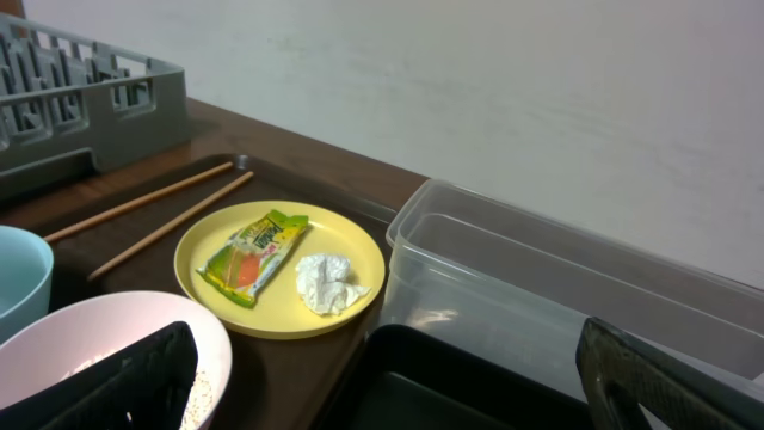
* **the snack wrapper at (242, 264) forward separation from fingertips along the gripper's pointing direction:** 22.1 cm
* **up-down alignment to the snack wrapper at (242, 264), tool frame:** down: 11.3 cm
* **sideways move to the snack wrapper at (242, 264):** left: 12.2 cm
